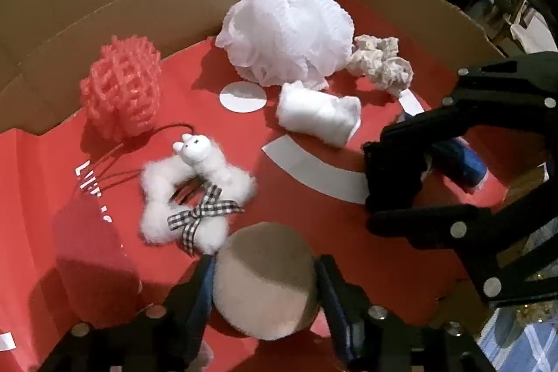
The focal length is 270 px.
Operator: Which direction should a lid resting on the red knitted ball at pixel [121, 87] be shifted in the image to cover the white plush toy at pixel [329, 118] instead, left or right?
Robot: Right
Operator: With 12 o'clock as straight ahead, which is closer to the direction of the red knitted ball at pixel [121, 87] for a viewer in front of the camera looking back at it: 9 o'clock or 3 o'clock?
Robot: 3 o'clock
